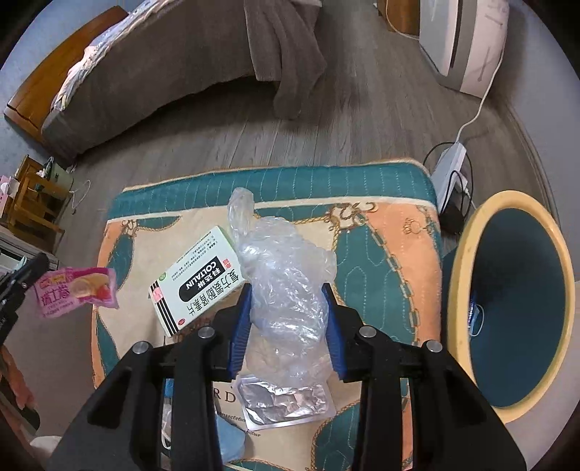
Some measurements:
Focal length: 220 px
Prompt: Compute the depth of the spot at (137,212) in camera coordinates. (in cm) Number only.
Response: 30.0

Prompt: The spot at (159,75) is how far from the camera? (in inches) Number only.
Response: 20.3

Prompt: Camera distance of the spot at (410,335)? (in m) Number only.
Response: 0.166

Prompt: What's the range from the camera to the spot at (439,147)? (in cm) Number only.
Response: 47.2

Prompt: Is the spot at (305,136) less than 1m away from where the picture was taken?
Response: yes

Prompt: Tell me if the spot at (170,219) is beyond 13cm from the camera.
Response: yes

